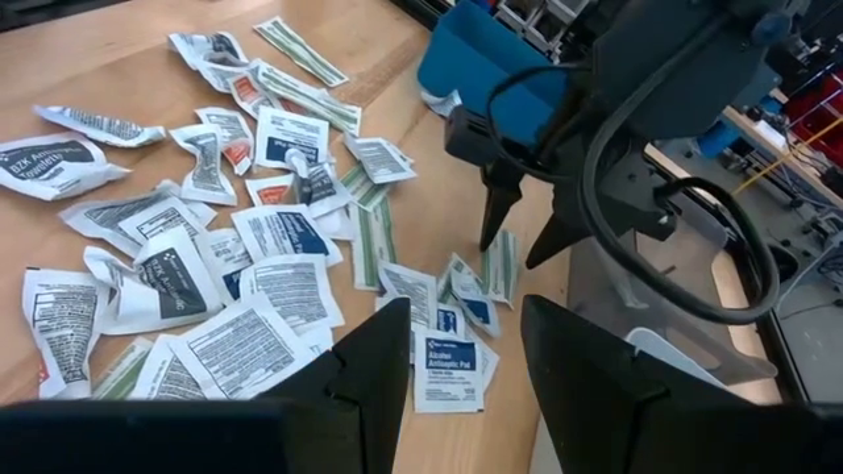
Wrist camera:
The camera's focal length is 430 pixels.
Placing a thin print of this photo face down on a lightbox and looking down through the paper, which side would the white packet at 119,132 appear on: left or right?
Right
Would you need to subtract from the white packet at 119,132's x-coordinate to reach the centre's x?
No
